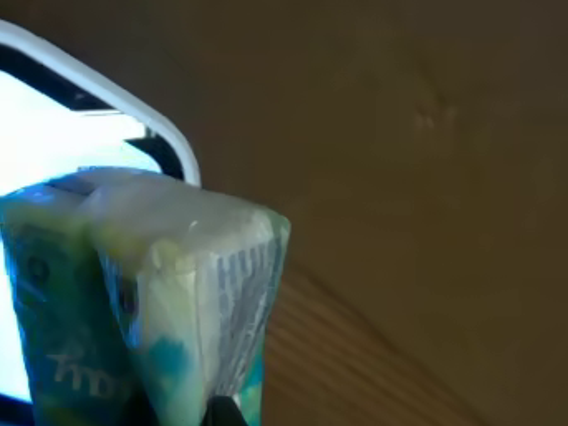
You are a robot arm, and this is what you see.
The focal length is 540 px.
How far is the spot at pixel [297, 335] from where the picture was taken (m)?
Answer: 0.294 m
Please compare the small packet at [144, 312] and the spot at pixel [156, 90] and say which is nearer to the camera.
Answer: the small packet at [144, 312]
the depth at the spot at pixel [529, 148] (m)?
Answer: 0.231 m
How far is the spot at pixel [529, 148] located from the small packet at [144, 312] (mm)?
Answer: 197 mm
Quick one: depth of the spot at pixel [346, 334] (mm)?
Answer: 322 mm
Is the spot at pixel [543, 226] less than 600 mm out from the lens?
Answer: yes
